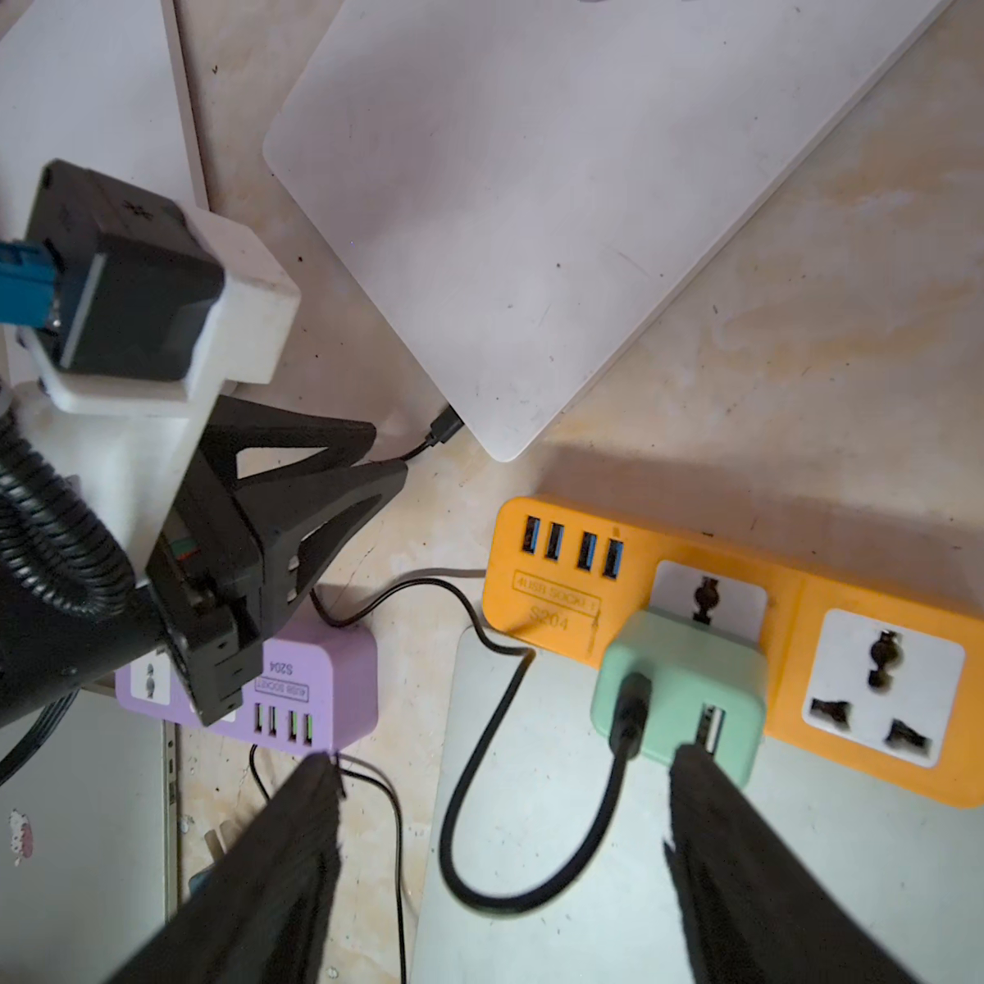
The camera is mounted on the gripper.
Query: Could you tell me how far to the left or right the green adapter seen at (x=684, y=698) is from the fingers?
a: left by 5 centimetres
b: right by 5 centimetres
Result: b
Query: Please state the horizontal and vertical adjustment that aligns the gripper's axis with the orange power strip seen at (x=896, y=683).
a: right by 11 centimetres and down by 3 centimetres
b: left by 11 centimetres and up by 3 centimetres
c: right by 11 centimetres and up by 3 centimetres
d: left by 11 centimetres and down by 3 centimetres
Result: a
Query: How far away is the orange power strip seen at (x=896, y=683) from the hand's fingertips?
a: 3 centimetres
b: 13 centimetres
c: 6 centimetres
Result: b
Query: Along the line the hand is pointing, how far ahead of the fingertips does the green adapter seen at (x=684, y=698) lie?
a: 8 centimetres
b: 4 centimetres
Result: b
